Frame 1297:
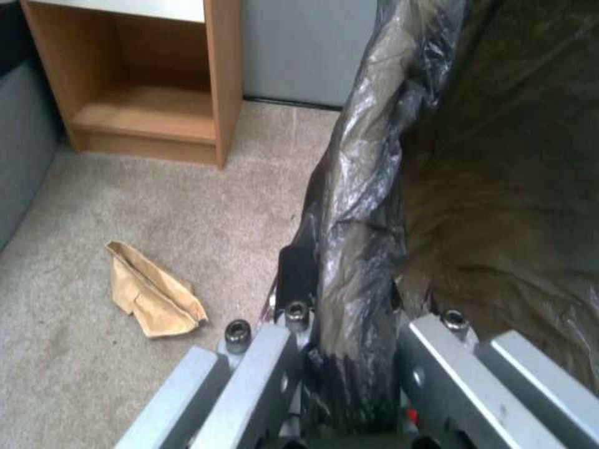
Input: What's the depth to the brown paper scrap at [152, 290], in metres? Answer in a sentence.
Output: The depth is 0.563 m.
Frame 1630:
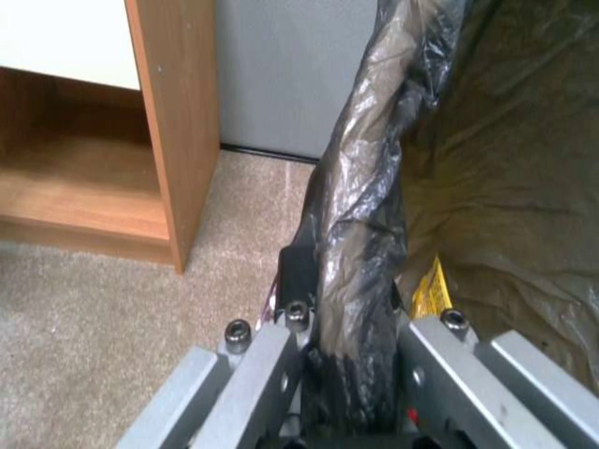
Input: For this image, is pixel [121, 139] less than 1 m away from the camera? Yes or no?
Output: yes
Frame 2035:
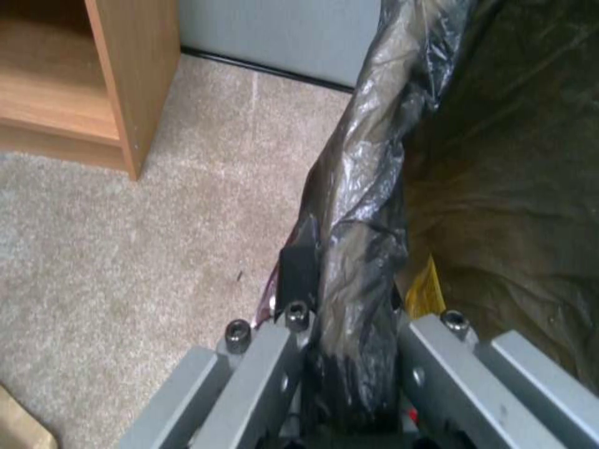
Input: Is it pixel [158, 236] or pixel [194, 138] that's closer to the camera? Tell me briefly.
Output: Should be pixel [158, 236].
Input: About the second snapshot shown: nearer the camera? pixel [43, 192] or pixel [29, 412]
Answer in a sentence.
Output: The nearer one is pixel [29, 412].
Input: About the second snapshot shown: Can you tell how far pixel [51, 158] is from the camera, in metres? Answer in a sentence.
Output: It's 0.608 m away.
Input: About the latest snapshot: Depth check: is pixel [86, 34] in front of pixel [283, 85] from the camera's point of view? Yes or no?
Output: yes
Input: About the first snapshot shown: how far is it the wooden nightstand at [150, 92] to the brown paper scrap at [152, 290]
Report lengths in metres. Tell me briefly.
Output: Approximately 0.532 m.
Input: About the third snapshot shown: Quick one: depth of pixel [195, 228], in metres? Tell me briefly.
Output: Roughly 0.526 m from the viewpoint.
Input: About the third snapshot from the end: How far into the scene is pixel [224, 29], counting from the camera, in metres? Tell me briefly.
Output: 0.726 m.
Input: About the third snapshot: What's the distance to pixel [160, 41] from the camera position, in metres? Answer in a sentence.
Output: It's 0.562 m away.
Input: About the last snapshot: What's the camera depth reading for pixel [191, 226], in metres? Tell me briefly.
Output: Maybe 0.526 m.
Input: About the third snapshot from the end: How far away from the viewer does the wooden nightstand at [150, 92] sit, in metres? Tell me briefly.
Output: 0.896 m, roughly.
